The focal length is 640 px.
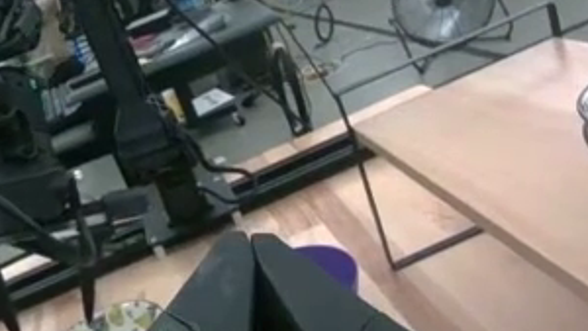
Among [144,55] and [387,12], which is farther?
[387,12]

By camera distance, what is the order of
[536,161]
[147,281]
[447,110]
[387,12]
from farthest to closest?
[387,12] > [147,281] > [447,110] > [536,161]

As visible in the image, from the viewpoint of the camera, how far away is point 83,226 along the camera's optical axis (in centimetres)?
47.1

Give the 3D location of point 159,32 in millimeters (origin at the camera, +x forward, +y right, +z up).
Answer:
(1400, -302, 300)

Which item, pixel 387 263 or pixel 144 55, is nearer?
pixel 387 263

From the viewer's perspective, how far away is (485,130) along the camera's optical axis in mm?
470

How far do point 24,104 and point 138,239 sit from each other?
0.366 metres

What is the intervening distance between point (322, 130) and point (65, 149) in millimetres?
563

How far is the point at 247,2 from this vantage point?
142.8 cm

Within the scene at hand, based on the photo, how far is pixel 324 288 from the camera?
8.5 centimetres

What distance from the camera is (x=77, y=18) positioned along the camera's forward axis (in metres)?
0.692

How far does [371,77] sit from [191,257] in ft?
8.896

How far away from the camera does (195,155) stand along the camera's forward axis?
2.558ft

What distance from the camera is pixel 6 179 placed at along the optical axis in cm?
43.1

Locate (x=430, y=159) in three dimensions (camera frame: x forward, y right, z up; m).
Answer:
(0.458, 0.090, 0.004)

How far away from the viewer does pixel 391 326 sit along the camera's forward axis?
76mm

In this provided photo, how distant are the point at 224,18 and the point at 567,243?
110.5 cm

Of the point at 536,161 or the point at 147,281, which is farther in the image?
the point at 147,281

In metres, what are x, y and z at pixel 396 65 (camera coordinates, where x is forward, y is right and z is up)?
(3.403, 0.513, 0.516)

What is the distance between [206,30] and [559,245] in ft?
3.463

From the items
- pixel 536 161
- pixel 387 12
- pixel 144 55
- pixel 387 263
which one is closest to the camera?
pixel 536 161

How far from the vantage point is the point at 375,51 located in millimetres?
3494

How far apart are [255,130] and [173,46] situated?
2.031 metres
